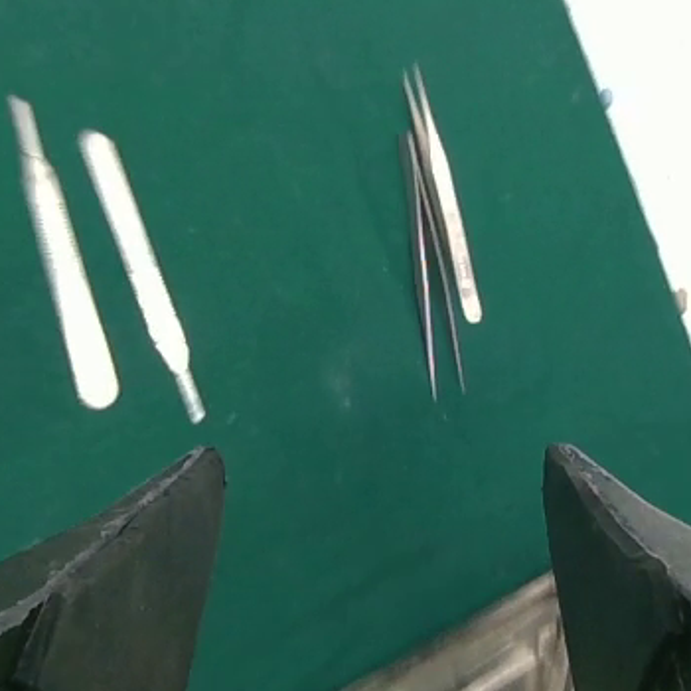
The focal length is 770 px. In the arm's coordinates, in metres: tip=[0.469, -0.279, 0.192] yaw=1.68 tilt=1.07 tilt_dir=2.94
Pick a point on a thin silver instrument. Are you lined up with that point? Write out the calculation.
Thin silver instrument: at (101, 154)
Spot straight below the gripper: (170, 450)
Gap right in the image ≈ -0.032 m
Gap up in the image ≈ 0.120 m
Image right, in the arm's axes = (cos(yaw), sin(yaw)) = (cos(1.68), sin(1.68)) = (-0.109, 0.994)
Image up, in the arm's axes = (-sin(yaw), cos(yaw)) = (-0.994, -0.109)
Move = gap right * image right + gap up * image up = -0.032 * (-0.109, 0.994) + 0.120 * (-0.994, -0.109) = (-0.116, -0.045) m
Target = tip + move = (0.469, -0.279) + (-0.116, -0.045) = (0.353, -0.324) m
Length of the move = sqrt((-0.116)^2 + (-0.045)^2) = 0.124 m
Lined up (within 0.02 m)? 0.124 >= 0.02, so no
